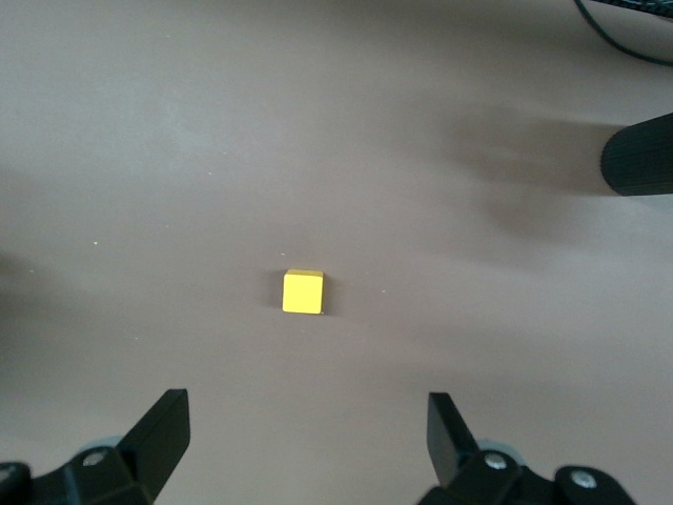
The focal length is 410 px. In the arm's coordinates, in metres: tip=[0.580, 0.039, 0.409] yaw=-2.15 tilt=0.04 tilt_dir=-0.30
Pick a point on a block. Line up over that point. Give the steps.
Block: at (303, 291)
Where the gripper would land: (332, 274)
Offset right in the picture ≈ -0.036 m
Offset up in the picture ≈ -0.015 m
Picture right, in the arm's axes = (cos(yaw), sin(yaw)) = (cos(-2.15), sin(-2.15)) = (-0.547, -0.837)
Picture up, in the arm's axes = (-sin(yaw), cos(yaw)) = (0.837, -0.547)
Move = offset right × picture right + offset up × picture up = -0.036 × (-0.547, -0.837) + (-0.015) × (0.837, -0.547) = (0.007, 0.038) m
Goal = tip + move = (0.580, 0.039) + (0.007, 0.038) = (0.587, 0.077) m
Length of the move = √(0.007² + 0.038²) = 0.039 m
Lined up before the move (within 0.02 m)? 0.039 ≥ 0.02, so no
